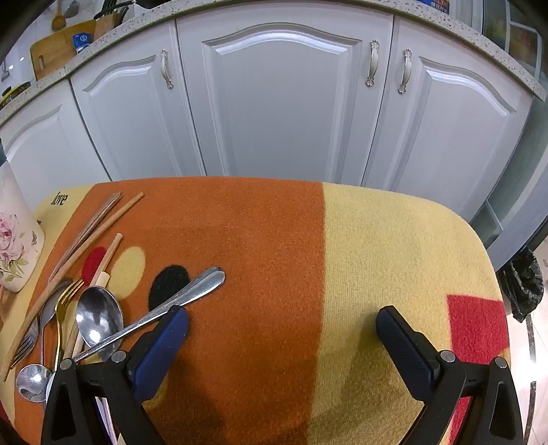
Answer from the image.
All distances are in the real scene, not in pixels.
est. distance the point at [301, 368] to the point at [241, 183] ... 14.1 cm
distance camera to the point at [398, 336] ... 7.6 cm
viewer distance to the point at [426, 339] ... 6.6 cm
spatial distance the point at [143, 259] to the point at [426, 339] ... 16.8 cm
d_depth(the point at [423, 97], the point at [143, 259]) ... 21.3 cm
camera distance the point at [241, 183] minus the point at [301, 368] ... 9.1 cm
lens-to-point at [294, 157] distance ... 54.9 cm
